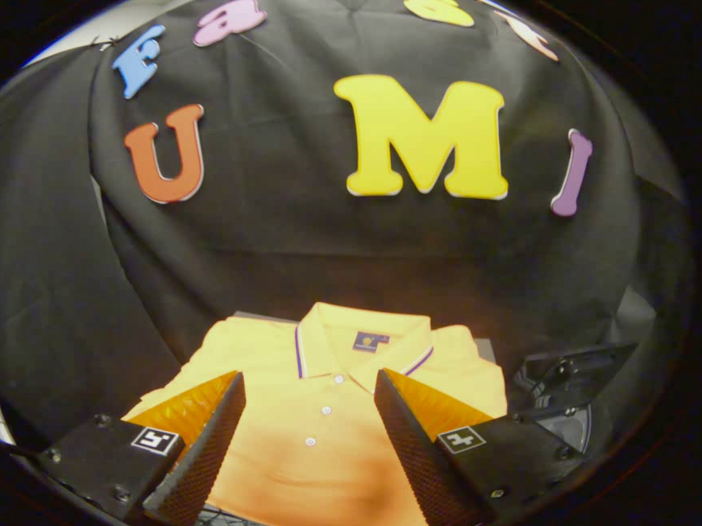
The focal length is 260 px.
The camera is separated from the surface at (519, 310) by 0.720 m.
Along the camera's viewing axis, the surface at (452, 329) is 0.346 m out.
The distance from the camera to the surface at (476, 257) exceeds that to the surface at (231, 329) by 0.299 m.
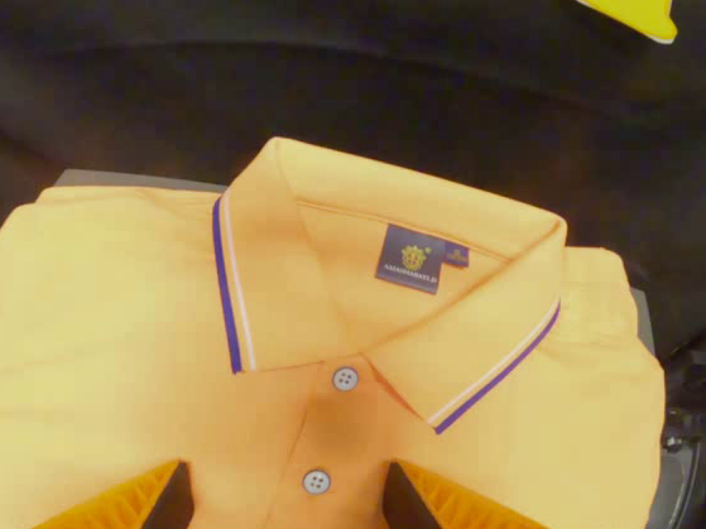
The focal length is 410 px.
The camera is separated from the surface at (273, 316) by 0.196 m.
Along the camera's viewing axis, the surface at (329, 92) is 0.511 m out.
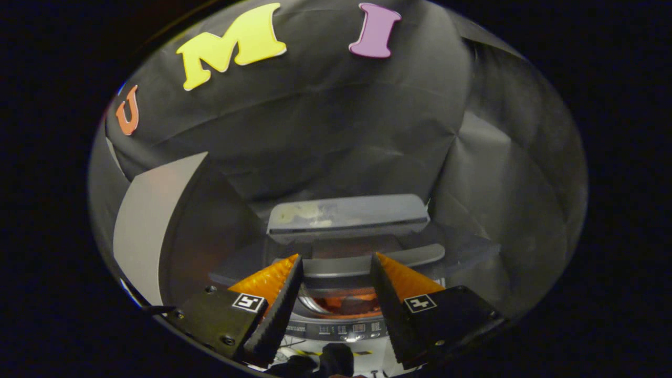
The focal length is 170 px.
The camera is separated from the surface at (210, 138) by 0.470 m.
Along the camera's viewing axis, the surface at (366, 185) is 0.864 m out.
